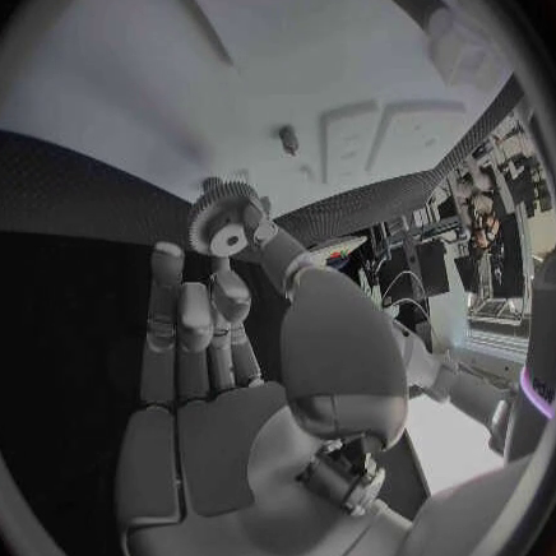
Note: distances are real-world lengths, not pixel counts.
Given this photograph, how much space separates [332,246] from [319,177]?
111.9cm

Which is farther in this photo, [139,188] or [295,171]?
[295,171]

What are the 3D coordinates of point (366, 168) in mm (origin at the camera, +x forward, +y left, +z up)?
(203, -123, 119)

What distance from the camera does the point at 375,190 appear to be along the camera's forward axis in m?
0.29

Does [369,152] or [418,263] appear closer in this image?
[369,152]

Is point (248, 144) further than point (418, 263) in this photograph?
No

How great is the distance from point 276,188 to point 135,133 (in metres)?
0.17

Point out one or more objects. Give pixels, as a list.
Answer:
- board (218, 83)
- small toothed gear (222, 221)

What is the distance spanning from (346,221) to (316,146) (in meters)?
0.33

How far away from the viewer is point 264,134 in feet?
0.42

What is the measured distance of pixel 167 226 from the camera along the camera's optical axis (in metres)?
0.22

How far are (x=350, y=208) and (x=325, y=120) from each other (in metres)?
0.27

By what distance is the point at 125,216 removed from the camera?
151 millimetres

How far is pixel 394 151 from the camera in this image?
17.2 centimetres

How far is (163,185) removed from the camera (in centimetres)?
13.7

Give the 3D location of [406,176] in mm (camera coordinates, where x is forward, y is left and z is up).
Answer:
(248, -235, 148)

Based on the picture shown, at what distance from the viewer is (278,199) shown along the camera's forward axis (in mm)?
246

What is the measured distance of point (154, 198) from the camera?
151 millimetres
